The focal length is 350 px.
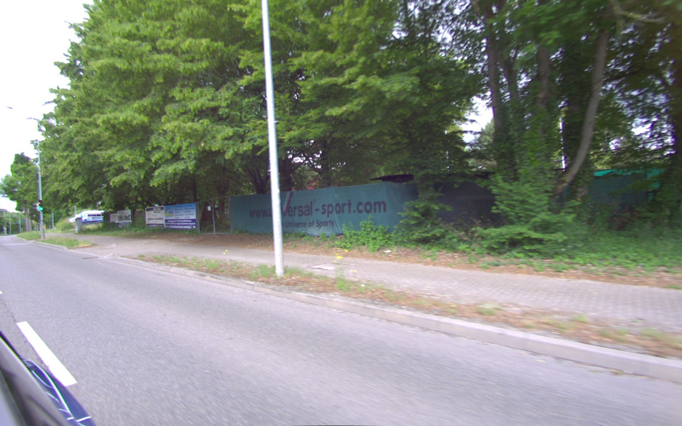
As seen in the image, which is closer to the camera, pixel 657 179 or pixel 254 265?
pixel 254 265

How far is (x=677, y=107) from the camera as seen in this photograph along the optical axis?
10.5 metres

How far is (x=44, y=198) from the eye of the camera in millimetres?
30644

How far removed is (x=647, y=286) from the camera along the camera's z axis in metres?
5.60

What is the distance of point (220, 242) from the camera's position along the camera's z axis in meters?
16.0

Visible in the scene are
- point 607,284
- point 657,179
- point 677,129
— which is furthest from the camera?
point 657,179

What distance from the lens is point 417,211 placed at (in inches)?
414

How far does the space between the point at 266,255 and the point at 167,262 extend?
3029 mm

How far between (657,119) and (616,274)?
784 cm

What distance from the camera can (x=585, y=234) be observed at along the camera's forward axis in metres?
7.53

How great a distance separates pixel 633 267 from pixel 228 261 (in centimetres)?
971

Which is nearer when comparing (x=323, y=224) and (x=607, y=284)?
(x=607, y=284)

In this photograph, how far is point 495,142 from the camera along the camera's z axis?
32.6 feet

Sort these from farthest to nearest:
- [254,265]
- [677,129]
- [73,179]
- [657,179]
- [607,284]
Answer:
[73,179] → [657,179] → [677,129] → [254,265] → [607,284]

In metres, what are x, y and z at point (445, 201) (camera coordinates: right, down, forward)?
(3.72, -0.33, 11.98)

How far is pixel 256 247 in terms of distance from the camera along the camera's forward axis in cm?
1383

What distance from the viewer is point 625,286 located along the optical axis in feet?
18.7

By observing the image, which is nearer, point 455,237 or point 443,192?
point 455,237

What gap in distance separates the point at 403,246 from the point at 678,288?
6236mm

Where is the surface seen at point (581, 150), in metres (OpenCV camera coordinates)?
(5.92, -1.43, 8.55)

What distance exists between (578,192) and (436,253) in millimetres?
4958

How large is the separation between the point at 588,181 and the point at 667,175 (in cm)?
329

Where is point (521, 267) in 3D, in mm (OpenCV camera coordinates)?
(3867, 1126, 7391)
